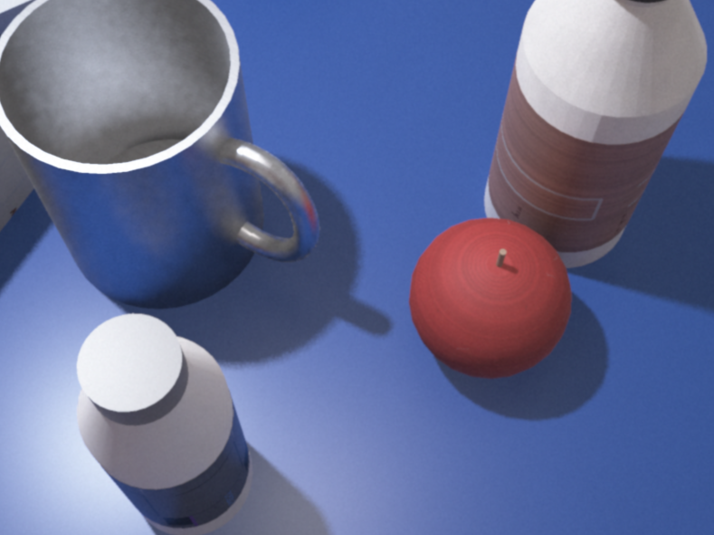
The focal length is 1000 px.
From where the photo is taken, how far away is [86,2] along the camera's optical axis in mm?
375

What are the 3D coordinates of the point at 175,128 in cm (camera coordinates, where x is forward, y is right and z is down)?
(45.5, -8.3, -6.4)

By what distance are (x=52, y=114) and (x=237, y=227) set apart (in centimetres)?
8.7

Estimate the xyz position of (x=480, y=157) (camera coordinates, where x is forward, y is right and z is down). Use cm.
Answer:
(46.5, 5.7, -5.1)

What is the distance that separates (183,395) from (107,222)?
0.094 metres

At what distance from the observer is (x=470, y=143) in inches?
18.44

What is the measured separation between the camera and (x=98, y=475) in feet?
1.302

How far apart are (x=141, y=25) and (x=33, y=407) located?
161mm

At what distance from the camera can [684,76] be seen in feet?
1.104

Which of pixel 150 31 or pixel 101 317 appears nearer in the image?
pixel 150 31

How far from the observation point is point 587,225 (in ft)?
1.328

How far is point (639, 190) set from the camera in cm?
39.6

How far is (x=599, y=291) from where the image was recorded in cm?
43.4

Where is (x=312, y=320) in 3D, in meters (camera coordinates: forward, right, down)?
(0.427, -0.019, 0.023)

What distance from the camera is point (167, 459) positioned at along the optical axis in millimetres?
305

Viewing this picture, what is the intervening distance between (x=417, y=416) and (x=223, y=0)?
239 millimetres

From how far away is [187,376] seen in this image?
29.7cm

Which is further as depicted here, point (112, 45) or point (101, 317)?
point (101, 317)

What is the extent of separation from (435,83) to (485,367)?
0.164 metres

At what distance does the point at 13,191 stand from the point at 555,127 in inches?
9.42
